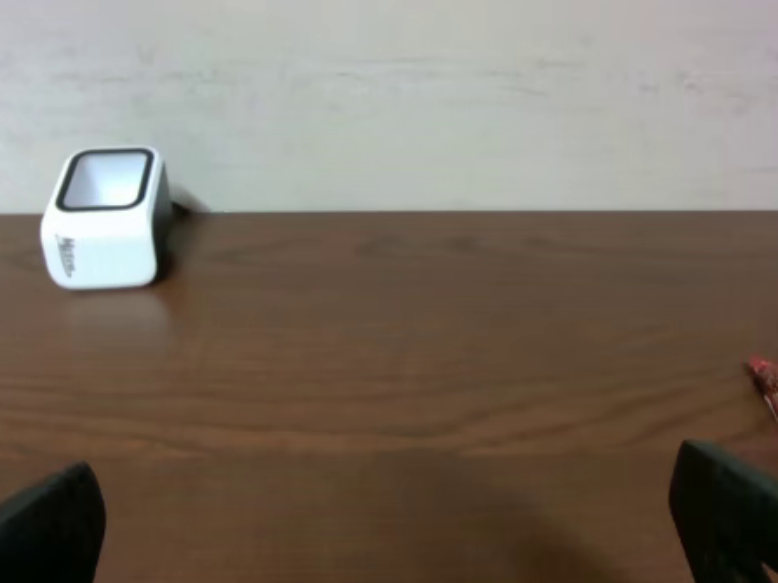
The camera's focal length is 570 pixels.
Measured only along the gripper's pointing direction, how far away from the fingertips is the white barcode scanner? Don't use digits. Three hundred seventy millimetres.
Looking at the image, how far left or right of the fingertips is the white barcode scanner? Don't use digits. Left two hundred seventeen millimetres.
